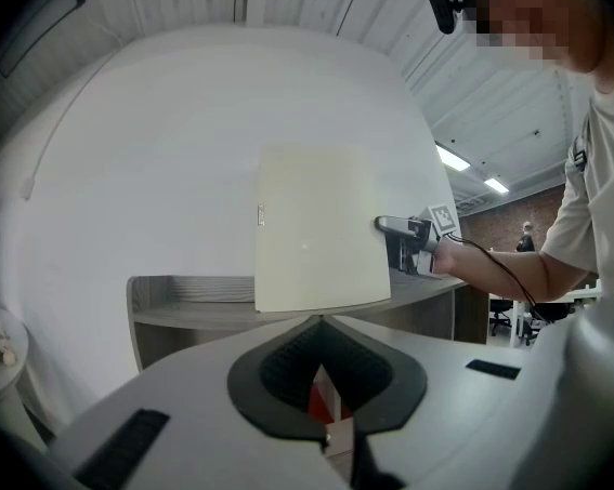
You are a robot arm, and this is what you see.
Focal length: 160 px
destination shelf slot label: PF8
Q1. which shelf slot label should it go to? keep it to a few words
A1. PF8

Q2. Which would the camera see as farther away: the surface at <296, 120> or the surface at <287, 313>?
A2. surface at <296, 120>

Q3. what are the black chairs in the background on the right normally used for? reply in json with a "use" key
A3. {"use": "sitting on"}

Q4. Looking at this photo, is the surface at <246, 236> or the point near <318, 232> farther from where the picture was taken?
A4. surface at <246, 236>

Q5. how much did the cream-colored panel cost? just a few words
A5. can't tell from the photo

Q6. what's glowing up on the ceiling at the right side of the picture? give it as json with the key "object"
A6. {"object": "ceiling lights"}

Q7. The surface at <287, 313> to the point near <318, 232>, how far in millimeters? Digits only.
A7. 145

